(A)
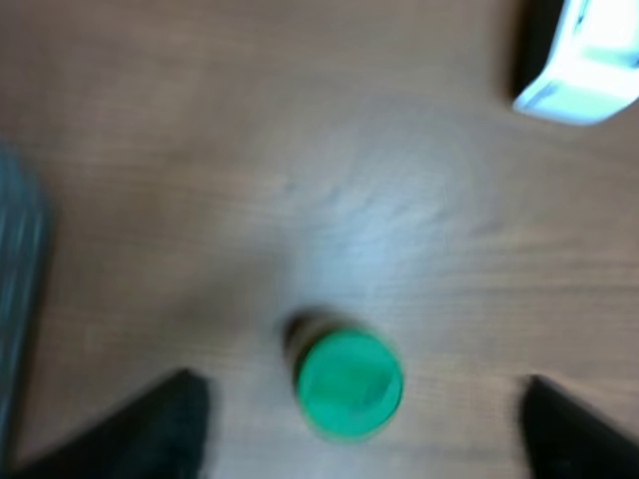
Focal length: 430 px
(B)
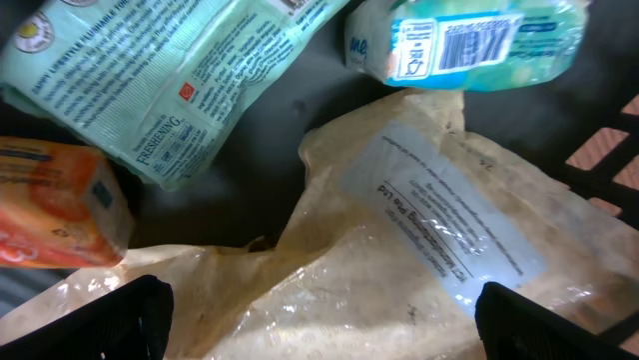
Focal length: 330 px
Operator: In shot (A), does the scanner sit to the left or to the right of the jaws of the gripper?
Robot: Right
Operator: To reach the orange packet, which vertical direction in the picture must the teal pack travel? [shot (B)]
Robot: Down
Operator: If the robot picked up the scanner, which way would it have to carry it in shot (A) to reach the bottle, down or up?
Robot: Down
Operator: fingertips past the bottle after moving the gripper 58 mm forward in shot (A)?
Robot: No
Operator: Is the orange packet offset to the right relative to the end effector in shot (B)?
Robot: No
